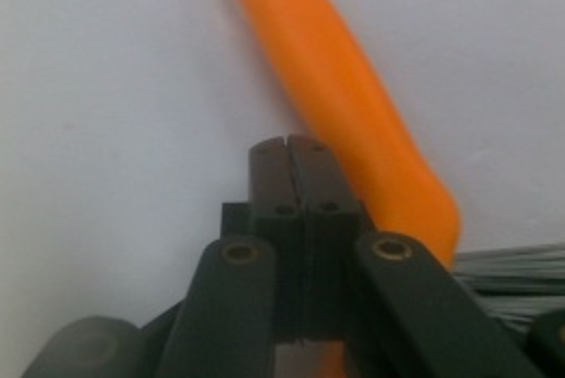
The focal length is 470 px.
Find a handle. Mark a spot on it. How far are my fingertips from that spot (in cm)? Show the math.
Where the fingertips would meet: at (282, 175), depth ≈ 11.2 cm
Handle: at (339, 96), depth ≈ 10.2 cm
Ahead = object depth - fingertip depth = 10.2 - 11.2 = -1.0 cm
Right of the fingertips ≈ 1.2 cm
Down from the fingertips ≈ -1.8 cm
Distance = √(ahead² + right² + down²) = √((-1.0)² + 1.2² + (-1.8)²) = 2.4 cm
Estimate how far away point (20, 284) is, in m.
0.107
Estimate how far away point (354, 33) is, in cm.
14.5
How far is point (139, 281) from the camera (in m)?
0.108
